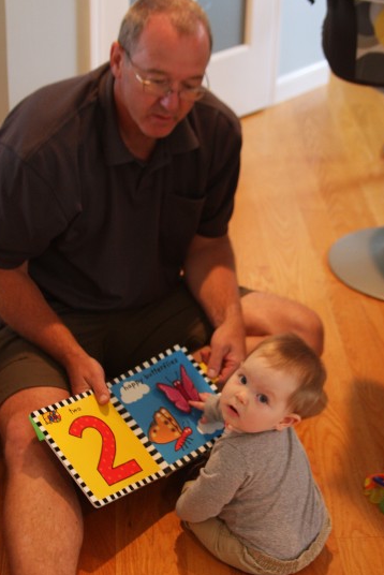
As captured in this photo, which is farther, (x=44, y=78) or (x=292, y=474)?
(x=44, y=78)

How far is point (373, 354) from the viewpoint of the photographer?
2475mm

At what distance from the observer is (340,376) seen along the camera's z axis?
239 cm

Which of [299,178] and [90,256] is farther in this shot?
[299,178]

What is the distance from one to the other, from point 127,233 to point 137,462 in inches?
18.3

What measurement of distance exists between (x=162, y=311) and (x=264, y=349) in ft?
1.68

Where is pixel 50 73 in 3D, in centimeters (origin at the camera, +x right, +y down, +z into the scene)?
(-39, -59, 285)

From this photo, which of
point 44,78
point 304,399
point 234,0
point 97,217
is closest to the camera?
point 304,399

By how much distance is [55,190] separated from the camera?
6.30ft

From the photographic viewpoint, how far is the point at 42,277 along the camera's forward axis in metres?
2.07

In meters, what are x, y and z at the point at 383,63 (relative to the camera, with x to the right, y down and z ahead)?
(0.43, -0.50, 2.31)

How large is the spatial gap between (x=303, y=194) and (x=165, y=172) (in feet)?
4.02

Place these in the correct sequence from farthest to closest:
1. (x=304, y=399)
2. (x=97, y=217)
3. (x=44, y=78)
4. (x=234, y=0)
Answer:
1. (x=234, y=0)
2. (x=44, y=78)
3. (x=97, y=217)
4. (x=304, y=399)

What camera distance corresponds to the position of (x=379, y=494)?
2022 millimetres

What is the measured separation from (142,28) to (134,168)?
281 mm

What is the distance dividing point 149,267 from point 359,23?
2.40 ft

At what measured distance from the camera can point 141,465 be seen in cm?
188

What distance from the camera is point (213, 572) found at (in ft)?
6.03

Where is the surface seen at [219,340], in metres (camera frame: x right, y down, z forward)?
(0.06, 0.11, 2.10)

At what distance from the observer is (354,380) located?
93.6 inches

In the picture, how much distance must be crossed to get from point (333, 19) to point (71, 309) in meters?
0.89

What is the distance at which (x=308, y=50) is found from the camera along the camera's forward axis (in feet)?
12.9

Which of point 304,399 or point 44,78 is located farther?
point 44,78
